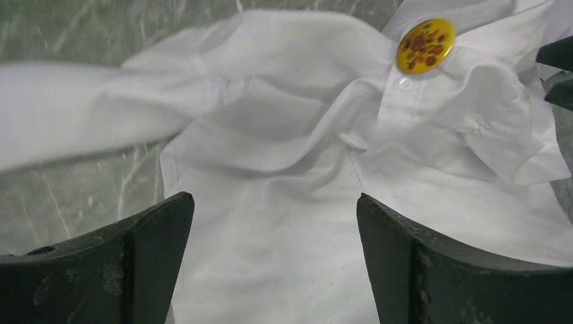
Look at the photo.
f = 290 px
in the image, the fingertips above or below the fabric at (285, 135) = below
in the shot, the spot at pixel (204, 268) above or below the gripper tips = below
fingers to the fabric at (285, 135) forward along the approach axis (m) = 0.131
